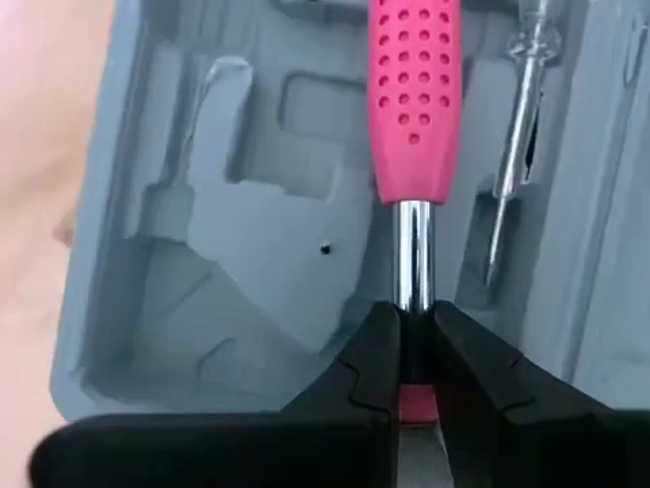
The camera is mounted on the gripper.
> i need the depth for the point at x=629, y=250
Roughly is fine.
Somewhere near 12 centimetres.
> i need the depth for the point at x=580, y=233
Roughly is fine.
Somewhere near 11 centimetres.
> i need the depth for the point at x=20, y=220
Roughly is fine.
Somewhere near 13 centimetres.
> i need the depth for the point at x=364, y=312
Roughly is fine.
Somewhere near 11 centimetres.
